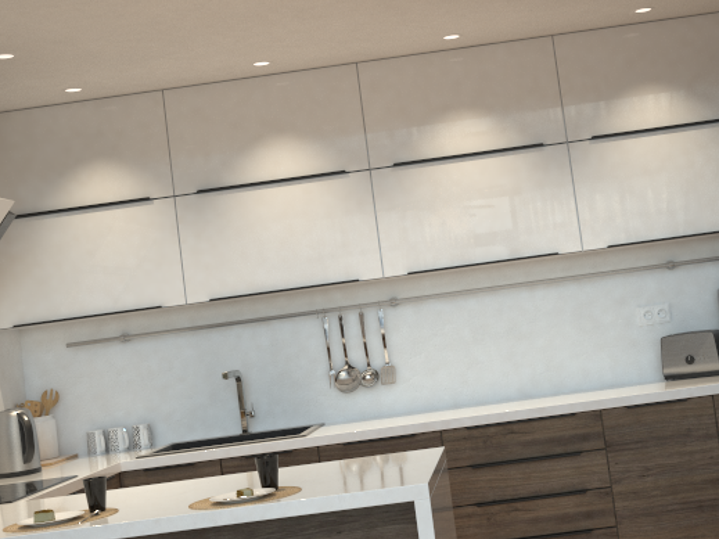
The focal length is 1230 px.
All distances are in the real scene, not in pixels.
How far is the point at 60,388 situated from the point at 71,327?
0.28 m

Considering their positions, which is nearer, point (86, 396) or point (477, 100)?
point (477, 100)

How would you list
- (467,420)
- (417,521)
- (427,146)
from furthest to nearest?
1. (427,146)
2. (467,420)
3. (417,521)

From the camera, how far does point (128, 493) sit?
390cm

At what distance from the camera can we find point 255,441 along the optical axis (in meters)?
5.10

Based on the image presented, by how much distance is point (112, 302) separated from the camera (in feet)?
17.8

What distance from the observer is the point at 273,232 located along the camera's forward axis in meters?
5.35

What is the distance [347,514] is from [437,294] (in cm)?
222

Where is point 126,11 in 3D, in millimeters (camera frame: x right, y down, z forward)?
(-773, -859, 4122)

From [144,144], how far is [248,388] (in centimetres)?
119

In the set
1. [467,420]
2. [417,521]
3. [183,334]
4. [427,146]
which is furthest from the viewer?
[183,334]

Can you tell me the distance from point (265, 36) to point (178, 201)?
1029mm

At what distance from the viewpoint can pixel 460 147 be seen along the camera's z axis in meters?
5.26

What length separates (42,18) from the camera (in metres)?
4.09

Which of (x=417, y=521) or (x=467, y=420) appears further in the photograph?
(x=467, y=420)

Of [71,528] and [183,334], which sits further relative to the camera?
[183,334]

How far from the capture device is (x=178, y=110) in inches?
213

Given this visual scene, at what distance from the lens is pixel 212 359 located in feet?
18.7

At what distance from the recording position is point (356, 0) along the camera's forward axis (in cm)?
430

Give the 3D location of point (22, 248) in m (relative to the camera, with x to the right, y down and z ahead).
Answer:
(-1.46, -0.10, 5.48)

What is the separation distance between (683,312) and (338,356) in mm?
1568

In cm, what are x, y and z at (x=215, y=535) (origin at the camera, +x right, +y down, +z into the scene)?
(-39, 73, 346)

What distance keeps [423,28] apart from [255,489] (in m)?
2.17
